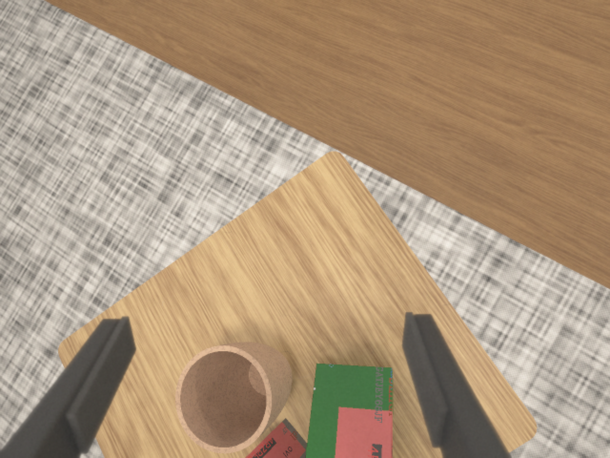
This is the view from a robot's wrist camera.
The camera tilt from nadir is 15 degrees.
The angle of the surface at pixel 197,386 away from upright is 2 degrees.
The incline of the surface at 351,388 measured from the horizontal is 30 degrees.
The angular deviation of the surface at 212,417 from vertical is 3 degrees.
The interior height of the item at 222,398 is 11.8 centimetres.
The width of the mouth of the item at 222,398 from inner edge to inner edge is 7.0 centimetres.
